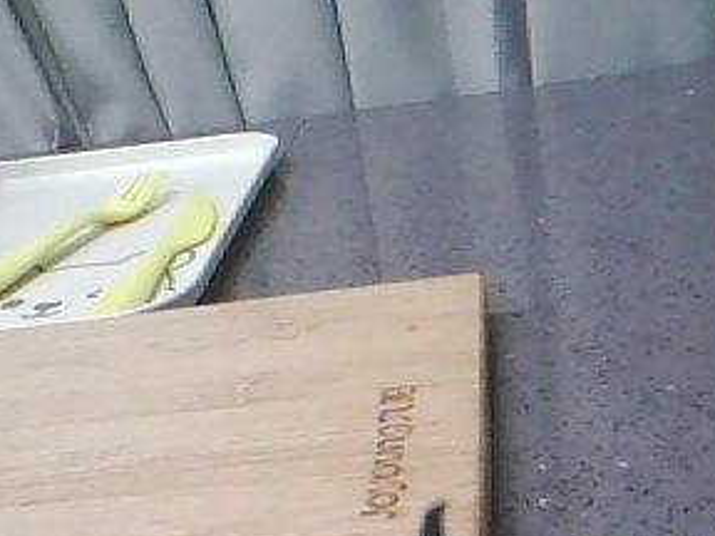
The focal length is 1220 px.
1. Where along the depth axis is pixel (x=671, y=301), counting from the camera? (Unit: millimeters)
approximately 418 millimeters
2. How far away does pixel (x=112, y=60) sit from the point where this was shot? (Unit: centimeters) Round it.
approximately 78 centimeters
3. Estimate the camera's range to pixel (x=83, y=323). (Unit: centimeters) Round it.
approximately 44 centimeters
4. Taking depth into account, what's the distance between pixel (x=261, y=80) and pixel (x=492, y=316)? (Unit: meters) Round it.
approximately 0.39 meters
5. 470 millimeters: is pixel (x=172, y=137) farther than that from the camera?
yes
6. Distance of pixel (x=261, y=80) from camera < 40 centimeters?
no
